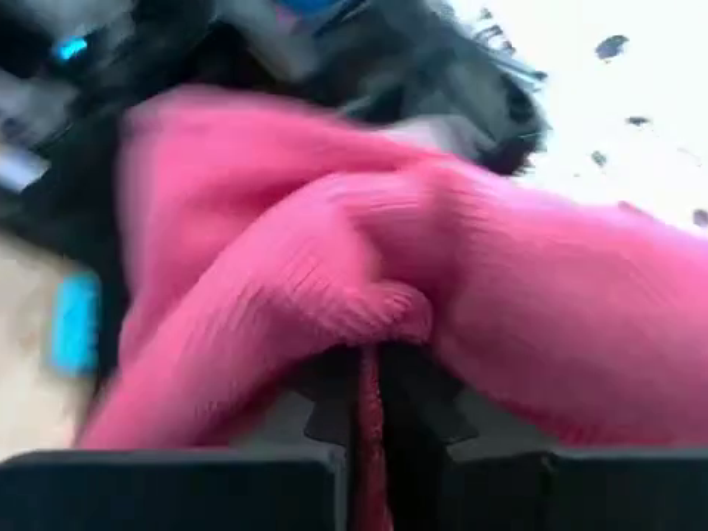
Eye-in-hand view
Need to know the nearer one: the pink fabric near (x=441, y=297) or the surface at (x=78, y=331).
pink fabric near (x=441, y=297)
How far away does the surface at (x=617, y=432) sit from the point where this was shot (centimetres)? Digits only.
9.1
At what distance from the camera does the surface at (x=657, y=283) appear (centimetres)? Digits only.
8.8
Does the surface at (x=555, y=334) fall at a range of less than 4 cm from the camera? Return a boolean.
False
Now determine: the surface at (x=391, y=307) or the surface at (x=334, y=421), which is farther from the camera?
surface at (x=391, y=307)
The surface at (x=612, y=304): more than 20 cm from the lens or not? Return a boolean.
False
dist the surface at (x=555, y=334) to the pink fabric near (x=441, y=297) (centimetres)? Digits only.
2.0
